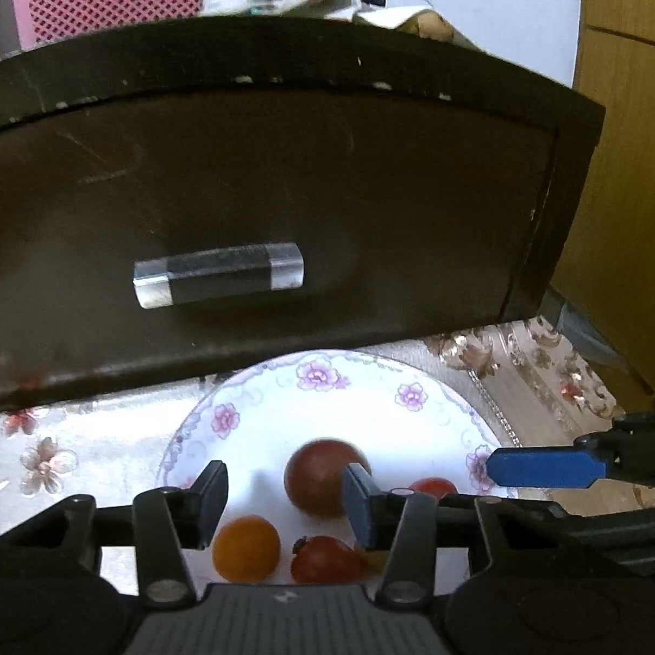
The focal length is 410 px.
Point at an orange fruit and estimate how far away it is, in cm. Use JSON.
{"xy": [246, 549], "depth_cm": 16.5}
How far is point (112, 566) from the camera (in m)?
0.183
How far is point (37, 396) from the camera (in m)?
0.243
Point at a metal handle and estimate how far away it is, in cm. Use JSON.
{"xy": [219, 275], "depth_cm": 20.2}
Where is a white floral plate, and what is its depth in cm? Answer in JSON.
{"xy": [336, 391], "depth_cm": 24.4}
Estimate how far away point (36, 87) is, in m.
0.119
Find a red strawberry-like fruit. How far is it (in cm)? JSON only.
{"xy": [325, 560], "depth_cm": 16.0}
